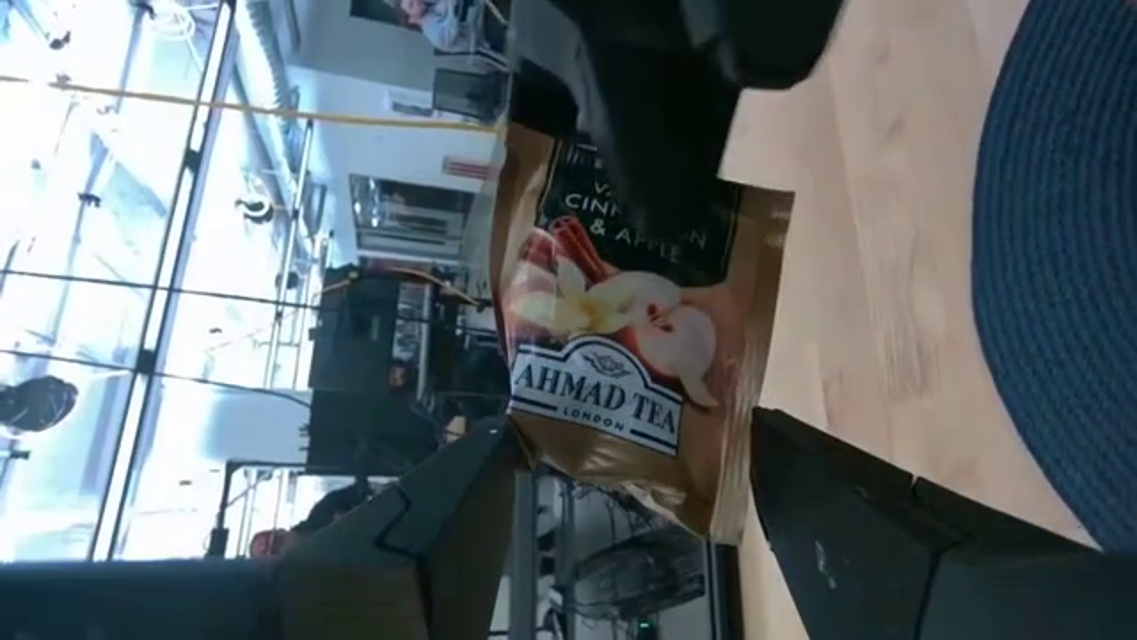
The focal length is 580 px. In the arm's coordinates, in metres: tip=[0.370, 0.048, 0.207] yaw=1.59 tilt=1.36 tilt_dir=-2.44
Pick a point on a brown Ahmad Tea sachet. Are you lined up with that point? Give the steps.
Brown Ahmad Tea sachet: at (626, 338)
Spot straight below the gripper: (626, 426)
Error right in the image ≈ 0.009 m
Error up in the image ≈ 0.014 m
Image right, in the arm's axes = (cos(yaw), sin(yaw)) = (cos(1.59), sin(1.59)) = (-0.019, 1.000)
Image up, in the arm's axes = (-sin(yaw), cos(yaw)) = (-1.000, -0.019)
Move = error right * image right + error up * image up = 0.009 * (-0.019, 1.000) + 0.014 * (-1.000, -0.019) = (-0.014, 0.009) m
Target = tip + move = (0.370, 0.048) + (-0.014, 0.009) = (0.356, 0.057) m
Length of the move = sqrt((-0.014)^2 + 0.009^2) = 0.017 m
Lined up (within 0.02 m)? 0.017 < 0.02, so yes
